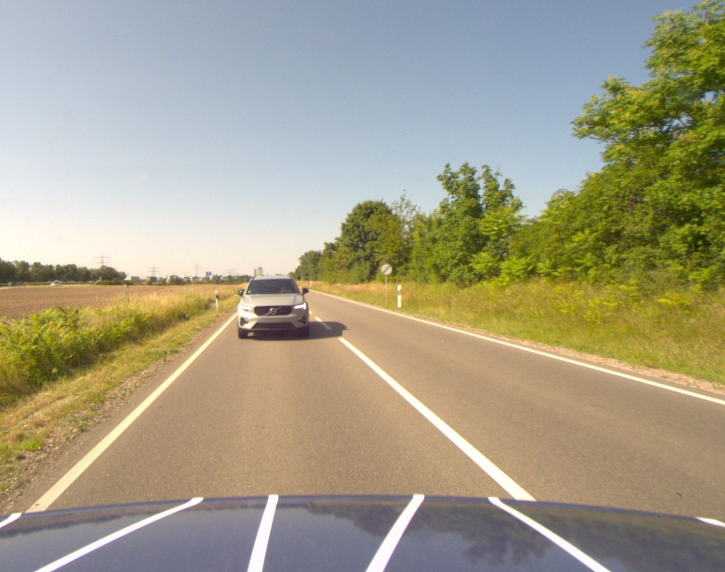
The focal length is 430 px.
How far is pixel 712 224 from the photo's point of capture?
1081 centimetres

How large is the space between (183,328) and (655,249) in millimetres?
14081

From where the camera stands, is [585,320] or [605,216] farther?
[605,216]

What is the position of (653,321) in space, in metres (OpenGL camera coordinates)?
(6.06, -0.76, -10.85)

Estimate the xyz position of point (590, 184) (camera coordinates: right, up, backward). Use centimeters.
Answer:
(721, 335, -1604)

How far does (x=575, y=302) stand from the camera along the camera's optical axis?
545 inches

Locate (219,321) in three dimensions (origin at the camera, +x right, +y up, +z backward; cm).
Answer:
(-577, -142, -1627)

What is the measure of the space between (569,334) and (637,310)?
2.34m

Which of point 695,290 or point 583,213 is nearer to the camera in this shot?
point 695,290

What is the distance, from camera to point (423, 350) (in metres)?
9.88

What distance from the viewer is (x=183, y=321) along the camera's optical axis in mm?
16581

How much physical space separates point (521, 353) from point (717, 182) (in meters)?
7.42

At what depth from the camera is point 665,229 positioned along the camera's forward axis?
13.5 metres

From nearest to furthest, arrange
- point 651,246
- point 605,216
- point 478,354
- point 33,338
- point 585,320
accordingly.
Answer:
1. point 33,338
2. point 478,354
3. point 585,320
4. point 651,246
5. point 605,216

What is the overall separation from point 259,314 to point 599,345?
736 cm

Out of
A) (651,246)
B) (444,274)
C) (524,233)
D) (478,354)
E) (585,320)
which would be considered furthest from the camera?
(444,274)

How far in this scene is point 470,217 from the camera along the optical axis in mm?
22351

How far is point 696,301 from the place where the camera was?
11189 mm

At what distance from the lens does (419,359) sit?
29.2 ft

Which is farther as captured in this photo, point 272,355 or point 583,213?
point 583,213

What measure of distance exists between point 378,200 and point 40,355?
3954 centimetres

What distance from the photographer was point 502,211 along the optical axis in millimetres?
20120

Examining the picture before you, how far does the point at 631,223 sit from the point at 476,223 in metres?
8.10
